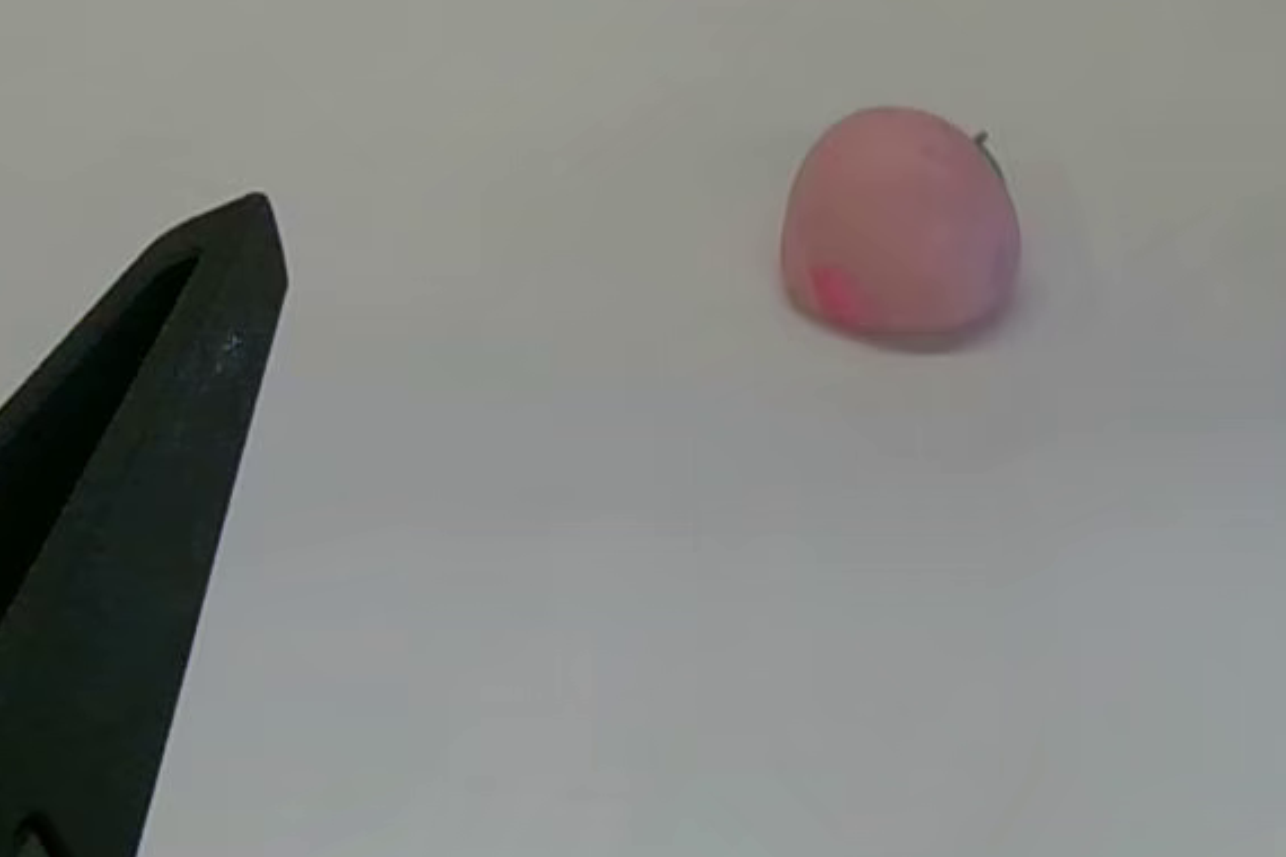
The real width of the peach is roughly 6.4cm.
